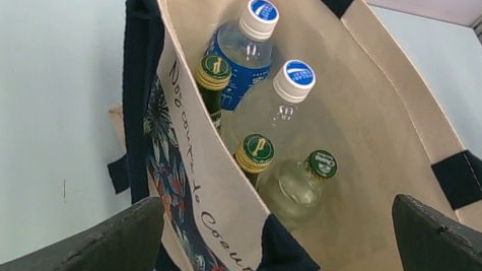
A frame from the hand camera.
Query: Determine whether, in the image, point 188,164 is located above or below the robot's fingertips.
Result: above
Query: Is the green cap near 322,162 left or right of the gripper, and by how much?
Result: 3.7 cm right
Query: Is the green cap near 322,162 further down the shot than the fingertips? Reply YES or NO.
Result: NO
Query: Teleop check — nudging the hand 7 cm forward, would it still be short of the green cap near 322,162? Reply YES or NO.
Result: YES
